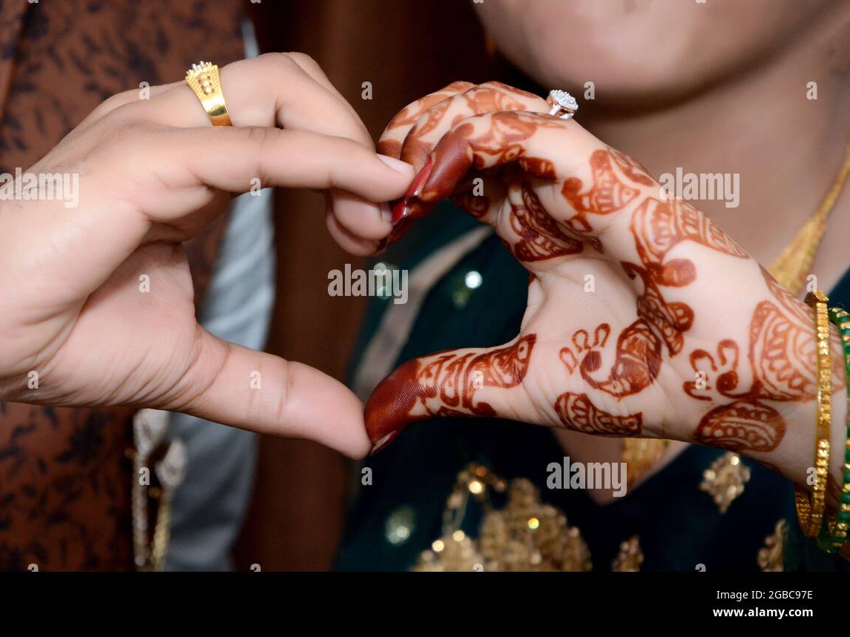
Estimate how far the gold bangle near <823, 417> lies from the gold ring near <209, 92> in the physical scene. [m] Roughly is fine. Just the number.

0.21

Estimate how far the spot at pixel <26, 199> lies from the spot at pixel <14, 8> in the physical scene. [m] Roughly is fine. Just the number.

0.20

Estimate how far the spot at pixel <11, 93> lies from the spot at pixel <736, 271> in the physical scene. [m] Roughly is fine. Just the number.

0.35

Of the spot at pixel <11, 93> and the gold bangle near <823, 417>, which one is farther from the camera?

spot at pixel <11, 93>

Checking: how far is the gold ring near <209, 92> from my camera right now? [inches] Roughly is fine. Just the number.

14

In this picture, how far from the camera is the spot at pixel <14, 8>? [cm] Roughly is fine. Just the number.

52

